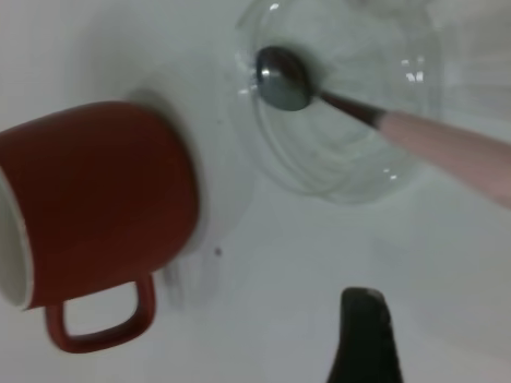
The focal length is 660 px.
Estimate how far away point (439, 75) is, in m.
0.217
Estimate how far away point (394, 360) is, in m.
0.097
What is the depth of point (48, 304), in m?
0.305
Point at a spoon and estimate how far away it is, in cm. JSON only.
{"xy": [499, 169], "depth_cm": 15.1}
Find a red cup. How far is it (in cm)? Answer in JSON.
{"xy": [84, 198], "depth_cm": 29.2}
